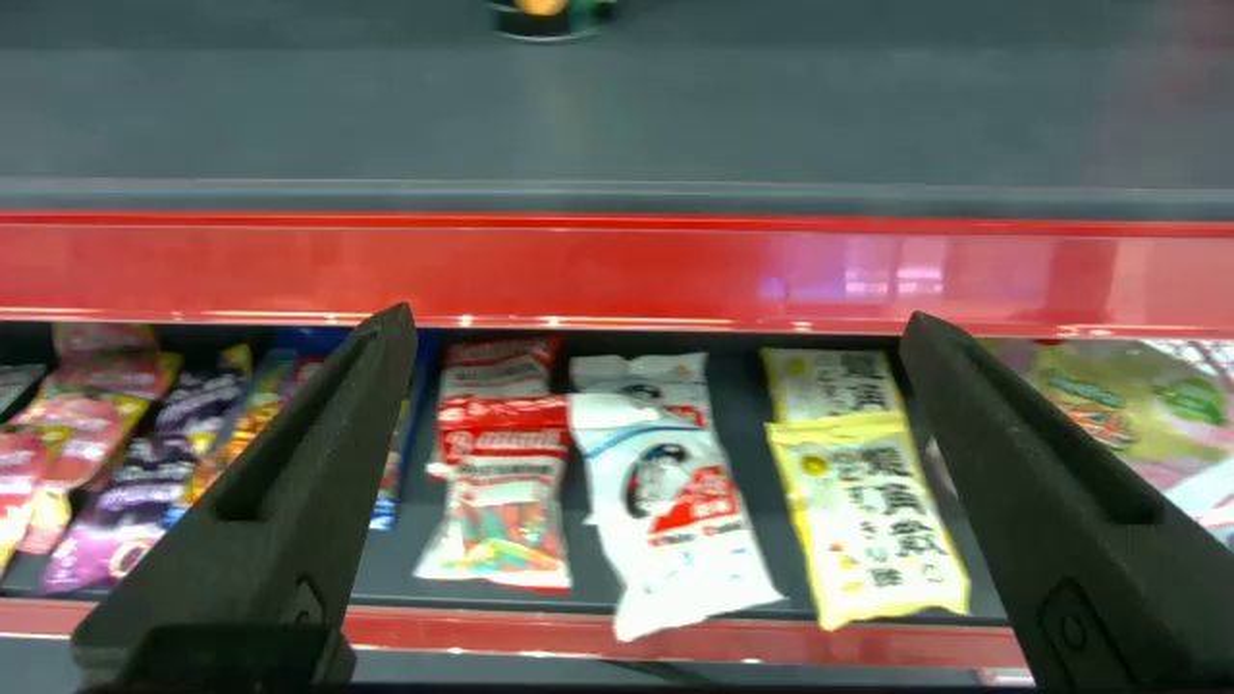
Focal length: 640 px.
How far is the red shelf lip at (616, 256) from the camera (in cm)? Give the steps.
Actual size ≈ 3.5 cm
Opposite edges: (616, 328), (617, 214)
Size in pixels = √((617 − 616)² + (328 − 214)²) = 114 px
Distance from the camera = focal length × actual size ÷ size in pixels = 640 × 3.5 ÷ 114 = 19.6 cm
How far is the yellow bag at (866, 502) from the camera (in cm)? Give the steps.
Actual size ≈ 15.3 cm
Opposite edges: (843, 418), (898, 615)
Size in pixels = √((898 − 843)² + (615 − 418)²) = 205 px
Distance from the camera = focal length × actual size ÷ size in pixels = 640 × 15.3 ÷ 205 = 47.8 cm
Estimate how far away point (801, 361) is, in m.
0.557
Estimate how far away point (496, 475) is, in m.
0.475
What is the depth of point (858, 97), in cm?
22.2
